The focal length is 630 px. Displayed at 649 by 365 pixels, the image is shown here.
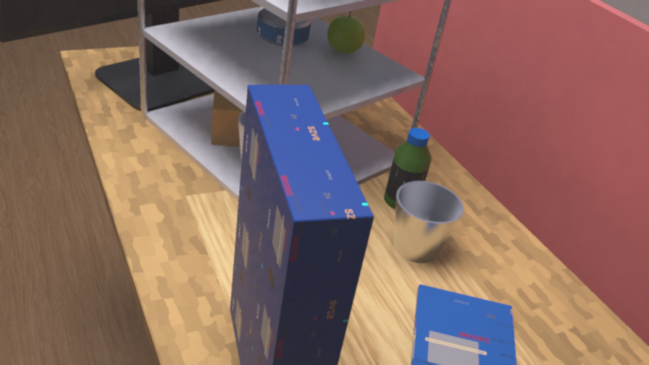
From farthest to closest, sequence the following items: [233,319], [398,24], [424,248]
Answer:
[398,24], [424,248], [233,319]

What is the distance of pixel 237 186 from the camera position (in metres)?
0.922

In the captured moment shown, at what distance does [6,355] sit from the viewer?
148.4 centimetres

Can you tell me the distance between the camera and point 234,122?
0.977m

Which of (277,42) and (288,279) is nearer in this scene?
(288,279)

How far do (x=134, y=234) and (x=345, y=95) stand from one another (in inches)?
13.45

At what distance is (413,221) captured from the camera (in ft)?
2.651

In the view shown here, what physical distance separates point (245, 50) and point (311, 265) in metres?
0.569

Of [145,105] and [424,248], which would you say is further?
[145,105]

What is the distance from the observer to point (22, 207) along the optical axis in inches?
74.82

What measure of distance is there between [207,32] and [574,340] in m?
0.683

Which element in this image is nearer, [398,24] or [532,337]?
[532,337]

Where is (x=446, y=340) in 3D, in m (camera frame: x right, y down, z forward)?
(0.144, 0.187, 0.740)

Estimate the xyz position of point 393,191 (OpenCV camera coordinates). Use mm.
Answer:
(103, 13, 934)

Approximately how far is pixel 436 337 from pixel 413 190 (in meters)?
0.216

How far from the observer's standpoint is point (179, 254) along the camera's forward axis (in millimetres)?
807

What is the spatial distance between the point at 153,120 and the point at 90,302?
2.673 ft

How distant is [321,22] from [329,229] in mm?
713

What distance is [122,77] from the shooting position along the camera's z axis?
3.713 feet

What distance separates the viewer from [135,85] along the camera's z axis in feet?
3.661

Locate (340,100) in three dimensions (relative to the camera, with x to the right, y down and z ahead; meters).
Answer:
(0.021, -0.113, 0.865)

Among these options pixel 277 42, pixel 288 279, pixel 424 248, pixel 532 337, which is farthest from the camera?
pixel 277 42

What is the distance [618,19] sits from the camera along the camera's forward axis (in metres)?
0.919
